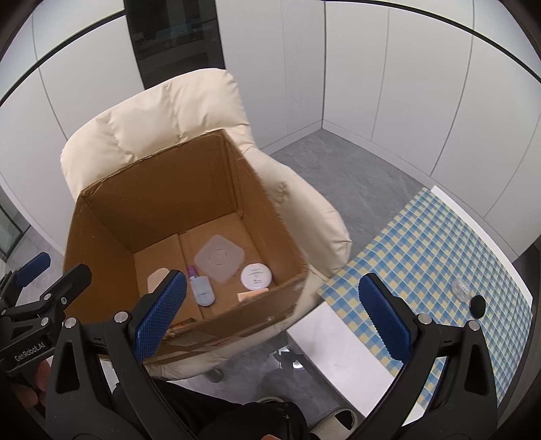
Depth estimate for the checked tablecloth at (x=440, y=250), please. 33.8 centimeters
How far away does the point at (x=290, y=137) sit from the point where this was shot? 137.0 centimeters
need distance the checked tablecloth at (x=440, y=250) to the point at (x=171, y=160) 56.6 centimeters
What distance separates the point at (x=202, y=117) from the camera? 45.4 centimeters
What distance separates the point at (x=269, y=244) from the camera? 33.6 centimeters
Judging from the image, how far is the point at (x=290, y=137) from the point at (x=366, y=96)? 59.7 centimeters
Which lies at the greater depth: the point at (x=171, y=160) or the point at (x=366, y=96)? The point at (x=366, y=96)
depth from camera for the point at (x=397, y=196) 104.2 centimeters
